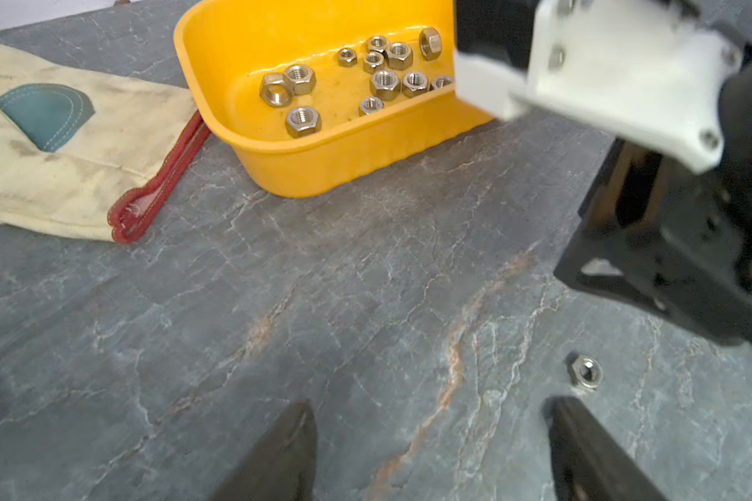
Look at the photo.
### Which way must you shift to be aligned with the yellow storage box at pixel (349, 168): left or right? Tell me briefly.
Relative to the gripper, the yellow storage box at pixel (349, 168) is on the left.

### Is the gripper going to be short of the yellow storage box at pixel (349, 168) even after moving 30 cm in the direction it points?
No

